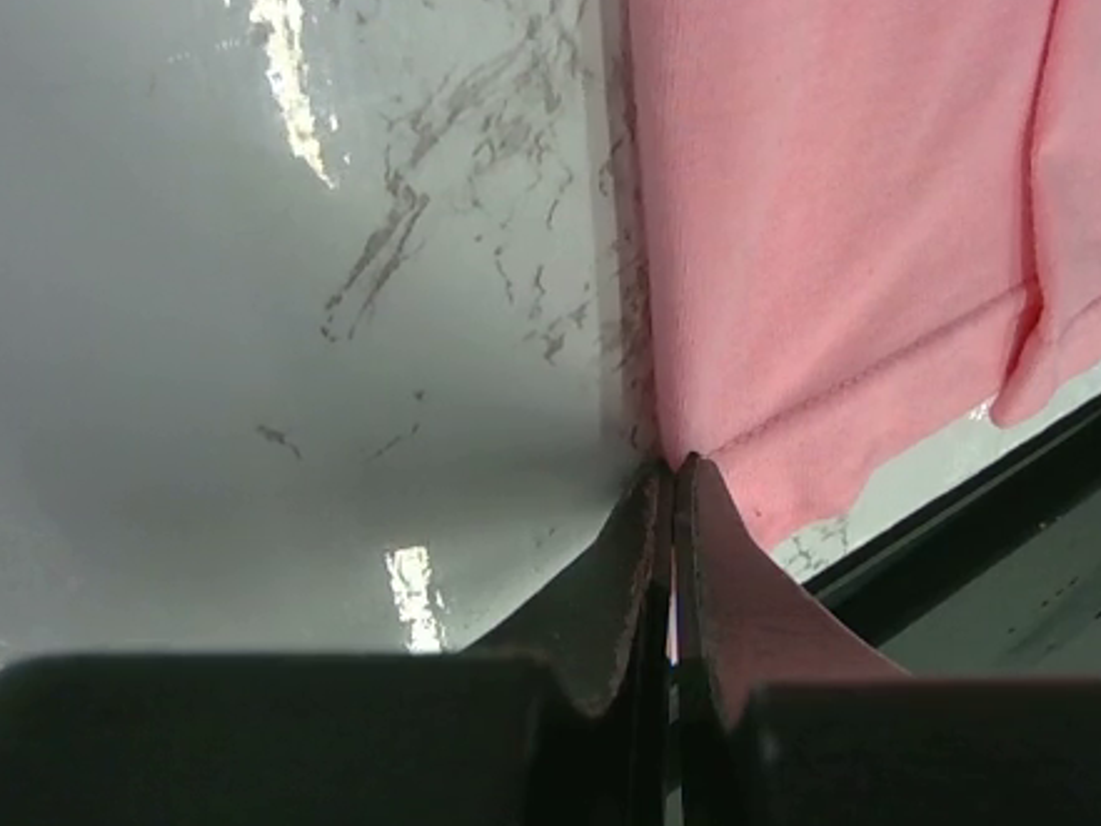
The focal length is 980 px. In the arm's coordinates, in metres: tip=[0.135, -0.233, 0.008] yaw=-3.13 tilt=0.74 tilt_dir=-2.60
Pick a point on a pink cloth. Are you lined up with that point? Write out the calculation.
Pink cloth: pixel (987, 33)
Spot straight below the gripper: (663, 477)
Gap right in the image ≈ 0.061 m
Gap up in the image ≈ 0.059 m
Image right, in the arm's axes = (cos(yaw), sin(yaw)) = (cos(-3.13), sin(-3.13)) = (-1.000, -0.012)
Image up, in the arm's axes = (-sin(yaw), cos(yaw)) = (0.012, -1.000)
Move = gap right · image right + gap up · image up = 0.061 · (-1.000, -0.012) + 0.059 · (0.012, -1.000) = (-0.060, -0.060) m
Target = tip + move = (0.135, -0.233) + (-0.060, -0.060) = (0.075, -0.293) m
Distance to move = √((-0.060)² + (-0.060)²) = 0.085 m
Lined up (within 0.02 m)? 0.085 ≥ 0.02, so no
